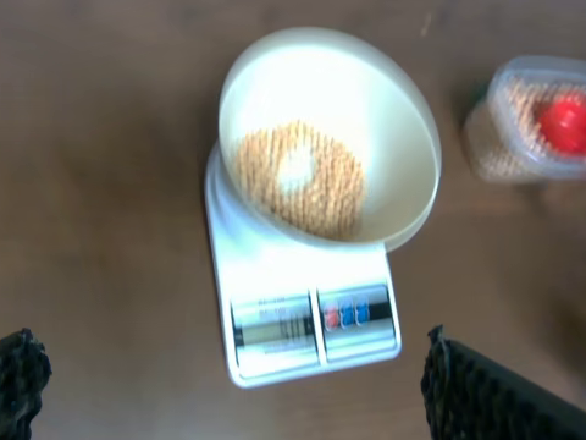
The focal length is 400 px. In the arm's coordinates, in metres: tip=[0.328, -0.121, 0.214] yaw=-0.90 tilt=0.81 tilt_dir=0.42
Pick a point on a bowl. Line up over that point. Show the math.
Bowl: pixel (310, 77)
Spot straight below the gripper: (161, 354)
Gap right in the picture ≈ 0.098 m
Gap up in the picture ≈ 0.214 m
Picture right, in the arm's axes = (cos(yaw), sin(yaw)) = (cos(-0.90), sin(-0.90)) = (0.622, -0.783)
Picture up, in the arm's axes = (-sin(yaw), cos(yaw)) = (0.783, 0.622)
Move = gap right * picture right + gap up * picture up = 0.098 * (0.622, -0.783) + 0.214 * (0.783, 0.622) = (0.229, 0.056) m
Goal = tip + move = (0.328, -0.121) + (0.229, 0.056) = (0.557, -0.065) m
Length of the move = sqrt(0.229^2 + 0.056^2) = 0.236 m
Lined up before the move (within 0.02 m)? 0.236 >= 0.02, so no
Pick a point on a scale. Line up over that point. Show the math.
Scale: pixel (307, 301)
Spot straight below the gripper: (161, 354)
Gap right in the picture ≈ 0.112 m
Gap up in the picture ≈ 0.043 m
Picture right, in the arm's axes = (cos(yaw), sin(yaw)) = (cos(-0.90), sin(-0.90)) = (0.622, -0.783)
Picture up, in the arm's axes = (-sin(yaw), cos(yaw)) = (0.783, 0.622)
Move = gap right * picture right + gap up * picture up = 0.112 * (0.622, -0.783) + 0.043 * (0.783, 0.622) = (0.103, -0.061) m
Goal = tip + move = (0.328, -0.121) + (0.103, -0.061) = (0.431, -0.182) m
Length of the move = sqrt(0.103^2 + (-0.061)^2) = 0.120 m
Lined up before the move (within 0.02 m)? 0.120 >= 0.02, so no
